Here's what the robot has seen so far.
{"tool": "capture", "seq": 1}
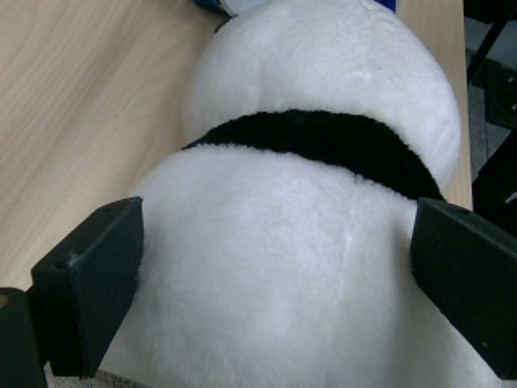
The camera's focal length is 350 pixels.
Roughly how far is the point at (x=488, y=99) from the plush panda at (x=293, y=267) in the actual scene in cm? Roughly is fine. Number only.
147

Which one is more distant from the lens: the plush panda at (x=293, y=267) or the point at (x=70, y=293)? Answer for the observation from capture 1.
plush panda at (x=293, y=267)

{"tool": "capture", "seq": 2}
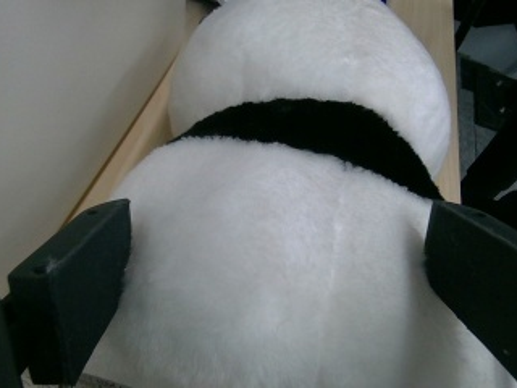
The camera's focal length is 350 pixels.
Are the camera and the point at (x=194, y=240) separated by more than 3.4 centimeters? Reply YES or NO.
YES

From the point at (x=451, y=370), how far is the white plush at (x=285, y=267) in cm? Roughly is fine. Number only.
4

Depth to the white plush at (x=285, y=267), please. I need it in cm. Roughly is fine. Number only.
8

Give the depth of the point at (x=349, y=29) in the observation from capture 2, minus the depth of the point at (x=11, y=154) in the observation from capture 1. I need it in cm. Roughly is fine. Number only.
-8

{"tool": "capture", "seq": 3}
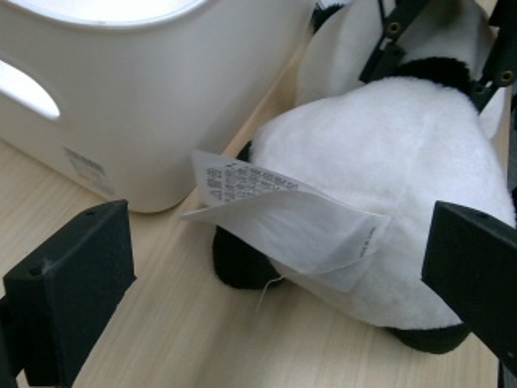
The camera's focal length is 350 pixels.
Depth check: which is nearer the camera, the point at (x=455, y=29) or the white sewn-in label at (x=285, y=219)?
white sewn-in label at (x=285, y=219)

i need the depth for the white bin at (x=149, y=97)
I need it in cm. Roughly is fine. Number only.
14

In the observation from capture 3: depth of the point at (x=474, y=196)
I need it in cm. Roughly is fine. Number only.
15

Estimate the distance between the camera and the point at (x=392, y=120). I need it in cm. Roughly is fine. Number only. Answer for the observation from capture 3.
16

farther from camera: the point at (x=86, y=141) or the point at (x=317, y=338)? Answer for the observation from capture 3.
point at (x=317, y=338)

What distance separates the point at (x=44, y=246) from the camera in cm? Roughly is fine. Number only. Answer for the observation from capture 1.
20

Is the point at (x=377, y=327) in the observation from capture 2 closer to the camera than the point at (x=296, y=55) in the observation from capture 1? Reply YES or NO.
YES

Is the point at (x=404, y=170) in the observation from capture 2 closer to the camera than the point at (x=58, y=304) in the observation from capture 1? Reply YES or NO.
NO

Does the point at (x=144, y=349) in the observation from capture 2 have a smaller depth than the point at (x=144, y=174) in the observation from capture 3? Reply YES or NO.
YES

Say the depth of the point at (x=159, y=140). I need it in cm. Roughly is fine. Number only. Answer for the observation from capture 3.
16

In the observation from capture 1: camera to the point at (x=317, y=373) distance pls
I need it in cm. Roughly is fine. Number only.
9

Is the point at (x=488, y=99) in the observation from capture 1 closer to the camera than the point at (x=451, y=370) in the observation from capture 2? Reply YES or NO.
NO

